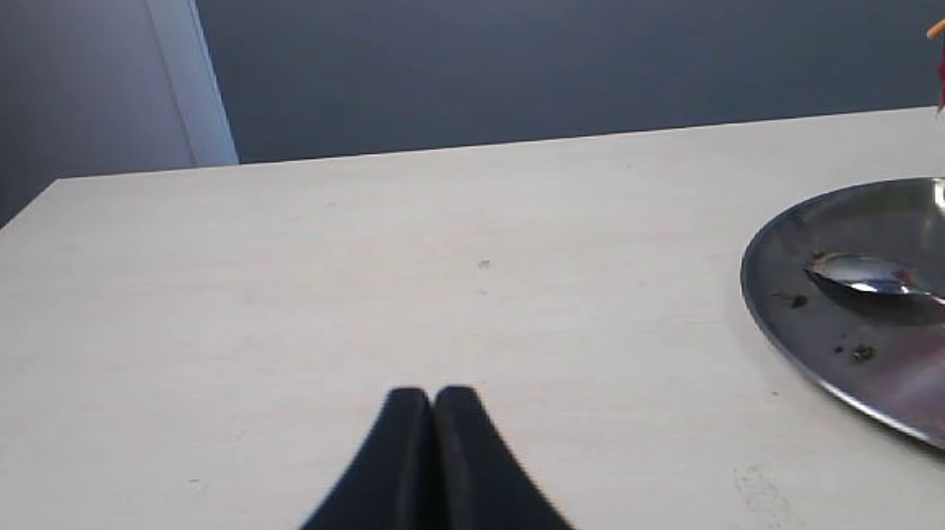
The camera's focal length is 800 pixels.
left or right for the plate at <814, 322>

right

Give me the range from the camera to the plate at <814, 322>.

around 43.1 centimetres

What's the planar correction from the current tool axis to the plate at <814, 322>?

right: 20.8 centimetres, then down: 12.3 centimetres

